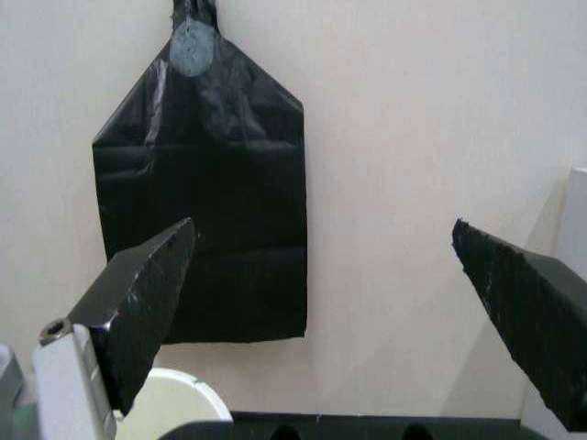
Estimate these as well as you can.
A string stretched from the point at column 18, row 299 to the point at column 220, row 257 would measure 17.3 inches.
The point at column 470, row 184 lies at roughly 18.6 inches from the camera.
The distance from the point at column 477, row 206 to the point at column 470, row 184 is 1.2 inches.
